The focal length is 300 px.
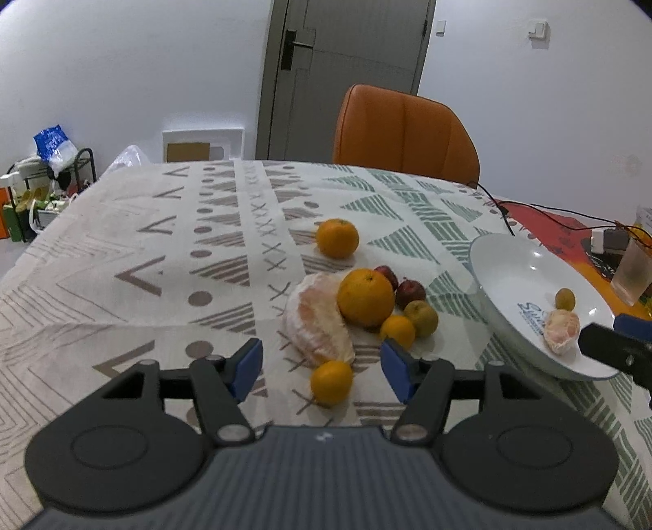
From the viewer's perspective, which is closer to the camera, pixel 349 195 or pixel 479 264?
pixel 479 264

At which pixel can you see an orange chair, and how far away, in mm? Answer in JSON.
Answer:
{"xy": [404, 131], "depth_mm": 756}

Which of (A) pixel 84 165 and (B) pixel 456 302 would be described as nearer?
(B) pixel 456 302

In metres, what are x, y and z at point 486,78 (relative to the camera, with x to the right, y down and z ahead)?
(0.714, -0.841, 0.976)

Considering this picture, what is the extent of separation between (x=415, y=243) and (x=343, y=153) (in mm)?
406

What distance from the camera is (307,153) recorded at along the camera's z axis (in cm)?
163.2

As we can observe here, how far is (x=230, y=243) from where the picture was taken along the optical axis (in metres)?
0.266

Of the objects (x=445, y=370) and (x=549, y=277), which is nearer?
(x=445, y=370)

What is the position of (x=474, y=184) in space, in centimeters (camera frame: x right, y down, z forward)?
(45.0, -25.9, 79.4)

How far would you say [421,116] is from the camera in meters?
0.750

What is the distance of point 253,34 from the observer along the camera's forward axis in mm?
1154

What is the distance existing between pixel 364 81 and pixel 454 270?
1.551 meters

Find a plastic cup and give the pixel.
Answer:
[634, 271]

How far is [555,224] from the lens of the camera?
0.543 m

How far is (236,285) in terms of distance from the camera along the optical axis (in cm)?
22.9

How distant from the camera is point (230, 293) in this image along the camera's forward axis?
0.222m

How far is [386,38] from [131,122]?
4.854 ft

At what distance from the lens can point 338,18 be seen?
1.170m

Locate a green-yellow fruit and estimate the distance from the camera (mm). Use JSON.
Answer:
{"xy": [422, 318], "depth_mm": 204}

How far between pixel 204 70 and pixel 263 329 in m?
1.579
